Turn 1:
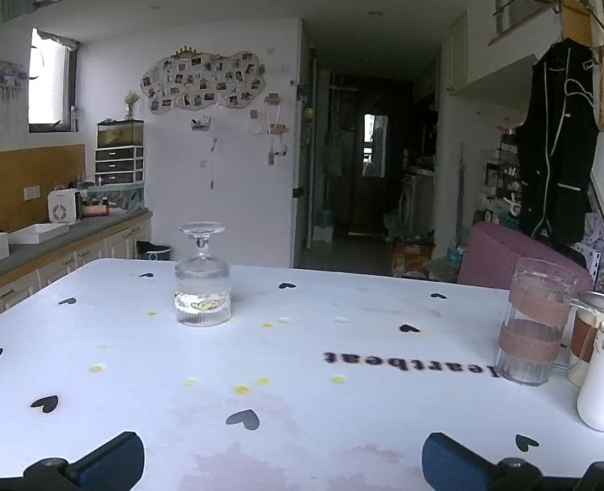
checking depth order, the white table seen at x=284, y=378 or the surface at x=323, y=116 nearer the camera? white table seen at x=284, y=378
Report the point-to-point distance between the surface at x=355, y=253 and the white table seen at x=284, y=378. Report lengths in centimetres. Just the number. 362
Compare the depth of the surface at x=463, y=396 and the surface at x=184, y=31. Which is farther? surface at x=184, y=31
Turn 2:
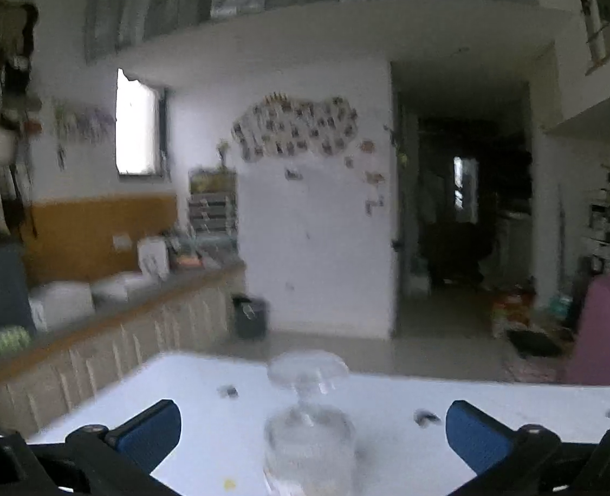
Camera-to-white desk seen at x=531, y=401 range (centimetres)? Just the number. 43
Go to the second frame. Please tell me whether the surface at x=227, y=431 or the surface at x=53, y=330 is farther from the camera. surface at x=53, y=330
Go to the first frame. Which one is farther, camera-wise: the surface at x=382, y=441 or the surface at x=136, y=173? surface at x=136, y=173
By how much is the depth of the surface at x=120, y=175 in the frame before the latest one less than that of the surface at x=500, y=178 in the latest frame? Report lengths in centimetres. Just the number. 107
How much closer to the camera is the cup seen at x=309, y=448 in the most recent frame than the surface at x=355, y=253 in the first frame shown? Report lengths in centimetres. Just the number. 371
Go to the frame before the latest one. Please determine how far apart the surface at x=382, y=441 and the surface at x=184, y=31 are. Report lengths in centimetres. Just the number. 317
